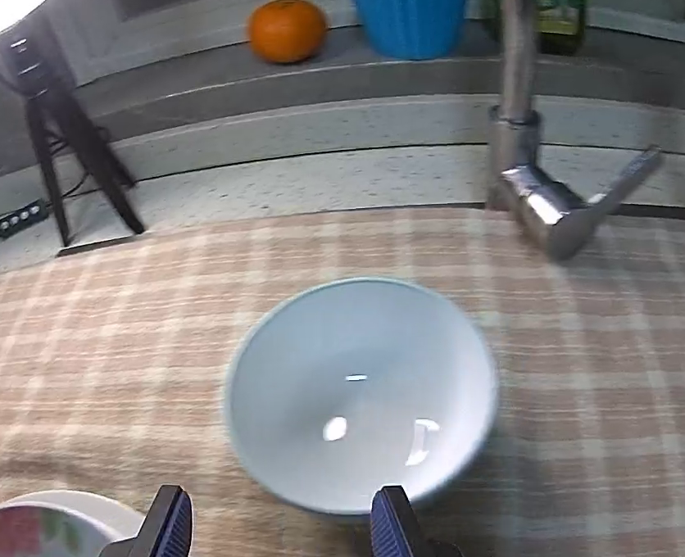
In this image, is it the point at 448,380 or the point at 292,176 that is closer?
the point at 448,380

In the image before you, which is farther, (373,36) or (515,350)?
(373,36)

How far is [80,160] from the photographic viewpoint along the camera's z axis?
1.261ft

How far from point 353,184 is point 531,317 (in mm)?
216

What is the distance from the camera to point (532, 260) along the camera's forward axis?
0.31 meters

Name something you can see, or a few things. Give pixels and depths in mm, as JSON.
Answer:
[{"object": "blue cup", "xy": [409, 12], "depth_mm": 380}, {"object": "faucet", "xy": [523, 143], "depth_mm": 303}, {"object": "pale blue bowl", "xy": [360, 397], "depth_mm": 229}, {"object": "tripod", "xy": [88, 147], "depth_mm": 383}]

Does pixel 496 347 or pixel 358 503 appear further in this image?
pixel 496 347

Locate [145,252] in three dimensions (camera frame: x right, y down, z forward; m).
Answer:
(-0.149, -0.023, 0.367)

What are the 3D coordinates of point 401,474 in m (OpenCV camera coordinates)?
(0.026, 0.079, 0.194)

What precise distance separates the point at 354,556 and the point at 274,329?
109 millimetres

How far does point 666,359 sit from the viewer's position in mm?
250

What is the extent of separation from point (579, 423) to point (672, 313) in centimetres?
11.0

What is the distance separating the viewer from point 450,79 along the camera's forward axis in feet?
1.43

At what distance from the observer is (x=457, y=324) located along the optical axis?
0.21m

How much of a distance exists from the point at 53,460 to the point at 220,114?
1.142 feet

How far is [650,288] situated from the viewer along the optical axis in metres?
0.28

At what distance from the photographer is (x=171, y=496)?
9.6cm

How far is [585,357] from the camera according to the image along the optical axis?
10.16 inches
